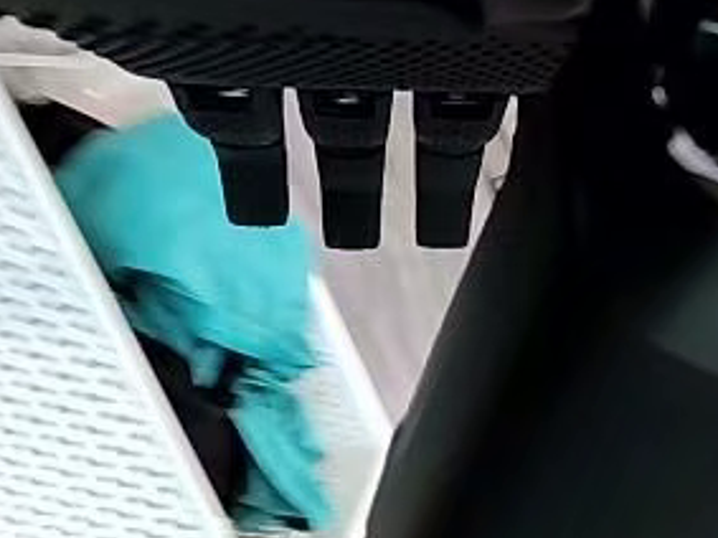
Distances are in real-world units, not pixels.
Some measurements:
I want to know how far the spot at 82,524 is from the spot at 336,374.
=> 0.207 m
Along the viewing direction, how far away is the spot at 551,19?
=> 0.065 m
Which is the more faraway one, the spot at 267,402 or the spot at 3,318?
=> the spot at 267,402
